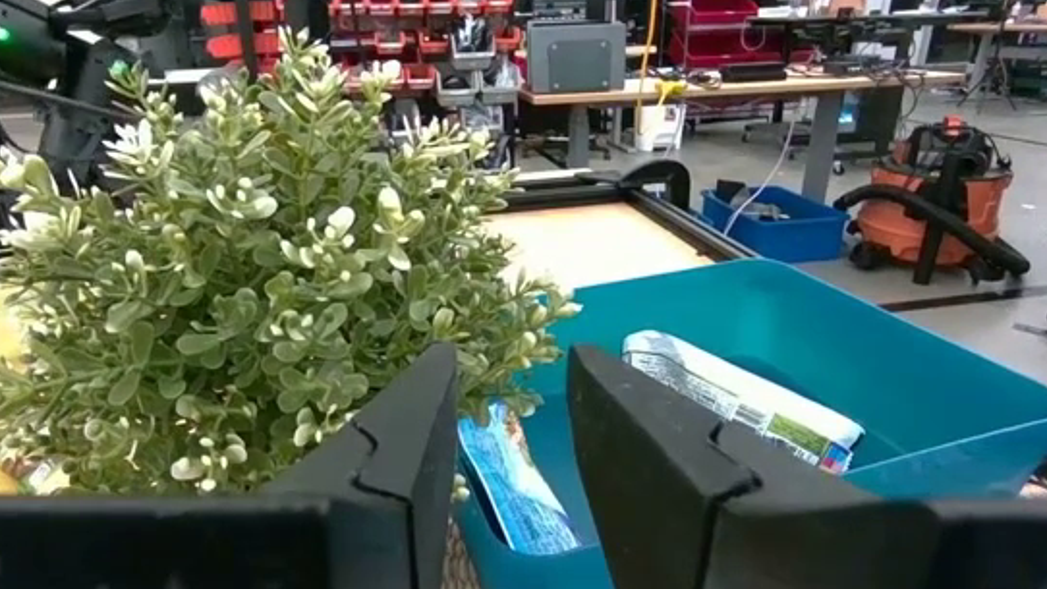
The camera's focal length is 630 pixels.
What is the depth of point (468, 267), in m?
0.20
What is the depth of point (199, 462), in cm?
15.2
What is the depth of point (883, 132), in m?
2.90
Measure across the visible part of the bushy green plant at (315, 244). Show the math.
Physical size: about 14.8 cm
Endpoints: (22, 325), (503, 193)
Apparent size = sqrt((503 - 22)^2 + (325 - 193)^2) = 499 px
